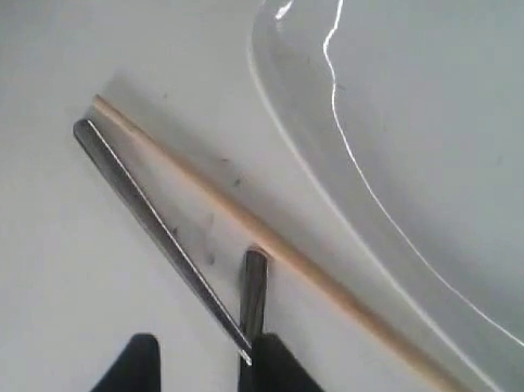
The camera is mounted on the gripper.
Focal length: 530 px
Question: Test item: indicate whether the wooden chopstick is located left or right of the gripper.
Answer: right

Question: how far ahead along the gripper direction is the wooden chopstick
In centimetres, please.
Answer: 10.4

